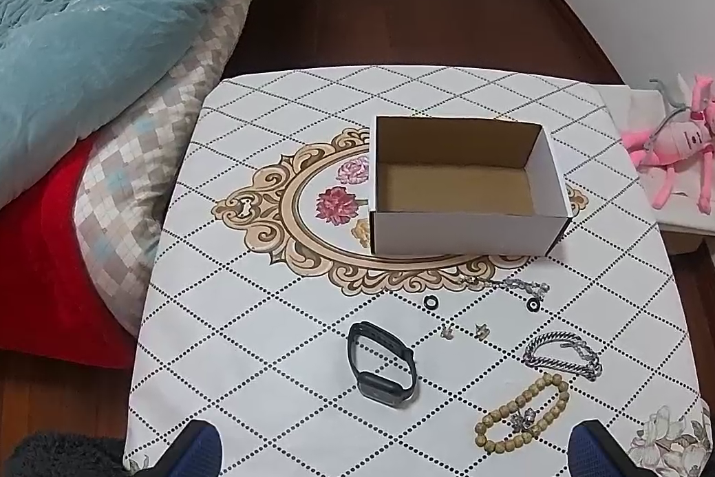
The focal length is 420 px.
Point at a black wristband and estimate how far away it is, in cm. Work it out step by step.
Pixel: (375, 386)
Edges: (374, 324), (391, 406)
Size in pixels = sqrt((391 - 374)^2 + (406 - 324)^2) = 84 px
True size ≈ 7.2 cm
Depth = focal length * true size / size in pixels = 420 * 7.2 / 84 = 36.0 cm
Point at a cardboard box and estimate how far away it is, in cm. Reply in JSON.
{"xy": [455, 184], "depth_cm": 43.9}
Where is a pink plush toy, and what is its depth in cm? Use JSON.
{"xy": [711, 125], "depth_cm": 67.6}
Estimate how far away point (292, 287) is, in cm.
39.1
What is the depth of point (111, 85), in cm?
38.6
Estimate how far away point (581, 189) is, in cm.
44.8
